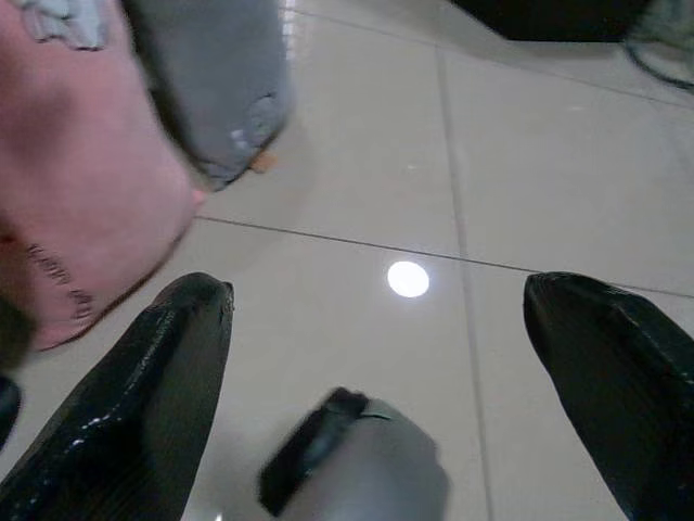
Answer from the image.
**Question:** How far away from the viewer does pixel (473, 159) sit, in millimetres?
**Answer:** 757 mm

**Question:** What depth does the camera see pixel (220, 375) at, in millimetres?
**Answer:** 93 mm

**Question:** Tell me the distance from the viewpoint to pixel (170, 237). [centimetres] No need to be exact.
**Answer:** 53 cm

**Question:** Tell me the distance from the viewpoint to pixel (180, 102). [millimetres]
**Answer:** 520 mm

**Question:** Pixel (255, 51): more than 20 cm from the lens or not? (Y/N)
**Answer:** Y

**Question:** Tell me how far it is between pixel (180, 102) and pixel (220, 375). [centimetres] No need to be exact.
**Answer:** 50 cm

